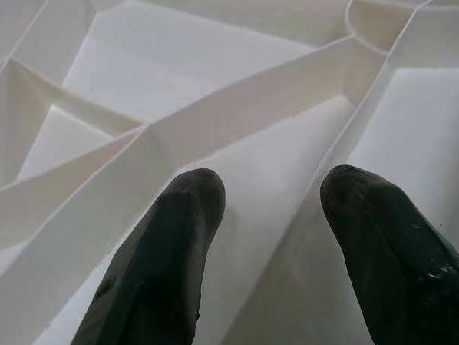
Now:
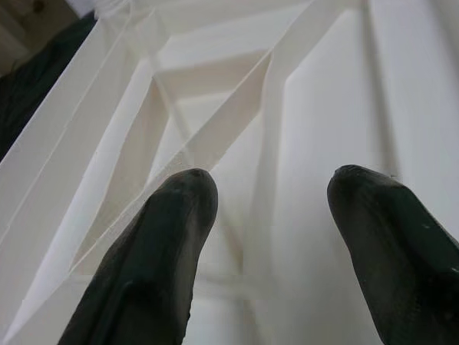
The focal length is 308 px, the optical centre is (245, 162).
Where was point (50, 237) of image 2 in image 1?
out of view
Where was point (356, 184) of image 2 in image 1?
on the gripper
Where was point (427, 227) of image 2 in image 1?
on the gripper
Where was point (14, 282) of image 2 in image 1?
out of view
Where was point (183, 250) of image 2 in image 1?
on the gripper
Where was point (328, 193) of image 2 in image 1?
on the gripper
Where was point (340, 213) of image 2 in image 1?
on the gripper
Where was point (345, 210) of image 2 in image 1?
on the gripper
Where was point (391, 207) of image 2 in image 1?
on the gripper
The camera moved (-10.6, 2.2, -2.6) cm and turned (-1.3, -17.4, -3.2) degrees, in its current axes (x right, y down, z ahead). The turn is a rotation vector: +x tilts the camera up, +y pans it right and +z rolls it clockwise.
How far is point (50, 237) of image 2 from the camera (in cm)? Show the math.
Match in image 1: out of view, so can't triangulate
Estimated depth ≈ 18.3 cm
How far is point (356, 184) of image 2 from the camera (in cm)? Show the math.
Match in image 1: it moves with the camera, so can't triangulate
Estimated depth ≈ 8.3 cm
